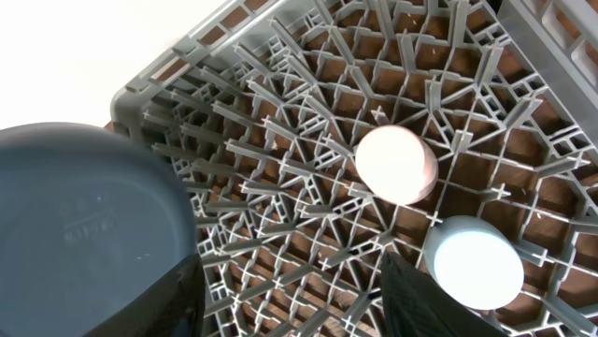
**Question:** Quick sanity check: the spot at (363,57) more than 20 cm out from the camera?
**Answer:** yes

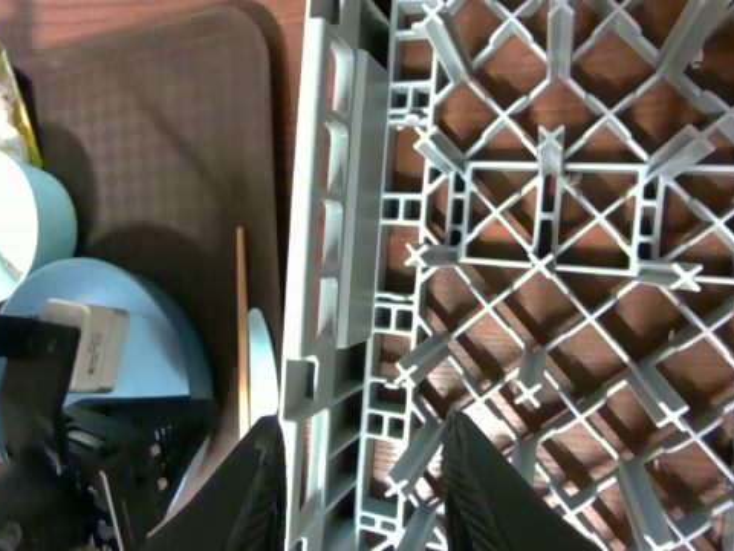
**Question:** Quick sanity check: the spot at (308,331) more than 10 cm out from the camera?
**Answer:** yes

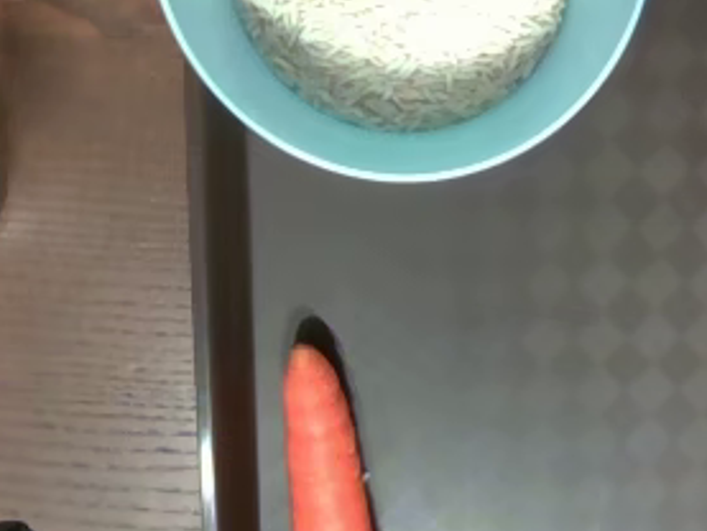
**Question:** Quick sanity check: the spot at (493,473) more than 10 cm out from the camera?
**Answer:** yes

